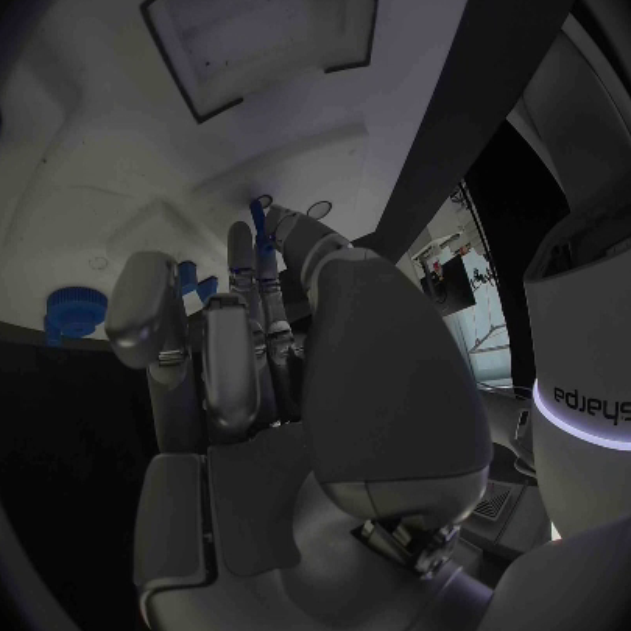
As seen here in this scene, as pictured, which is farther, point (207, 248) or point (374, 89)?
point (207, 248)

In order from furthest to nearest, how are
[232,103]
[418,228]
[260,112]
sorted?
[418,228], [260,112], [232,103]

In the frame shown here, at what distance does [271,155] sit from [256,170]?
0.011 metres

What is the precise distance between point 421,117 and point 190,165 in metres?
0.148

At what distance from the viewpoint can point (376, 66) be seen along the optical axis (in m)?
0.070

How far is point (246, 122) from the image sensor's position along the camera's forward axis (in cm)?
7.9

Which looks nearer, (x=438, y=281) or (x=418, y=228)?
(x=418, y=228)

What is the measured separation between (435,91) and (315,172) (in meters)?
0.092

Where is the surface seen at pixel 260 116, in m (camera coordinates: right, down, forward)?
(-0.026, -0.074, 0.079)

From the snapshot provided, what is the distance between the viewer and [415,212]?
259 mm

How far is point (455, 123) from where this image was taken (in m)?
0.121

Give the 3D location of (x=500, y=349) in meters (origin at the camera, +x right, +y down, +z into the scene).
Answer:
(3.231, 0.540, 2.835)

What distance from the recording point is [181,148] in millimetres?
74

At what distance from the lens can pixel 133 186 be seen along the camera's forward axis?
0.245 ft

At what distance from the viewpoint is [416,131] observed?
4.73 inches

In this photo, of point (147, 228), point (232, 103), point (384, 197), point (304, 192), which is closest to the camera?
point (232, 103)

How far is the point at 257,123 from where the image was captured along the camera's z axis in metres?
0.082

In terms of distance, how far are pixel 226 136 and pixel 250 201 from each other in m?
0.042

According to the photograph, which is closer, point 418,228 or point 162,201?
point 162,201

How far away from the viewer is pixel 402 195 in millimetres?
204

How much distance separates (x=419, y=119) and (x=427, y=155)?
50 mm

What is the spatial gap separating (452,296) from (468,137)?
5.777ft

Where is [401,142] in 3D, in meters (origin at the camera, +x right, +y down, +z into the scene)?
(0.064, -0.101, 0.126)
